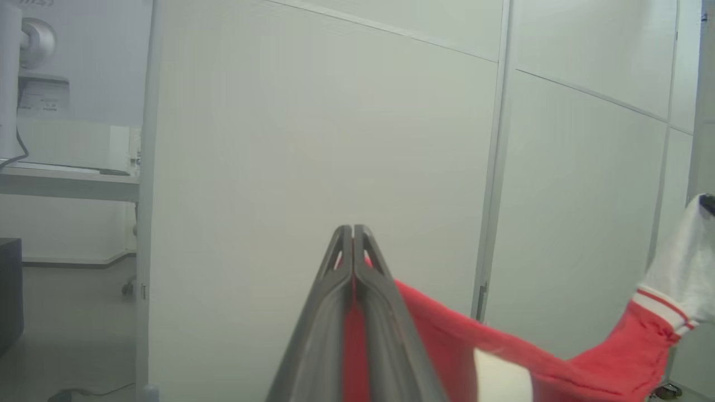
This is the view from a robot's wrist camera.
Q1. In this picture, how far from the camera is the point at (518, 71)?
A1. approx. 886 mm

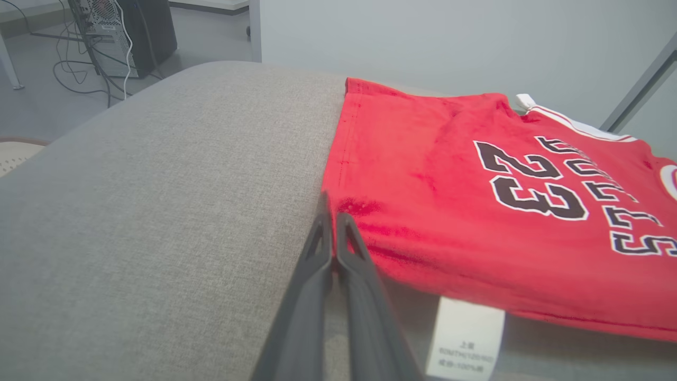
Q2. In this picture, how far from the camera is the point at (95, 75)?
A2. approx. 1101 mm

